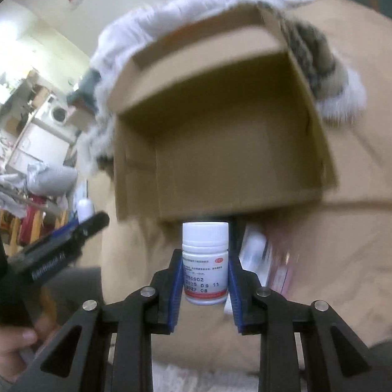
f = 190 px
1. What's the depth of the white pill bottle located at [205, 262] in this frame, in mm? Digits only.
98
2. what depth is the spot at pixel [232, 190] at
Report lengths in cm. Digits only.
28.4
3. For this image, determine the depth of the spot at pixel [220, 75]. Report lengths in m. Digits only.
0.221
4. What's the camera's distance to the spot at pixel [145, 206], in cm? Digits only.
31.9
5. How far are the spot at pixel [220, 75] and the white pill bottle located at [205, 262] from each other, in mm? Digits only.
234
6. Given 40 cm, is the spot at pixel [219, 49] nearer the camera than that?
yes
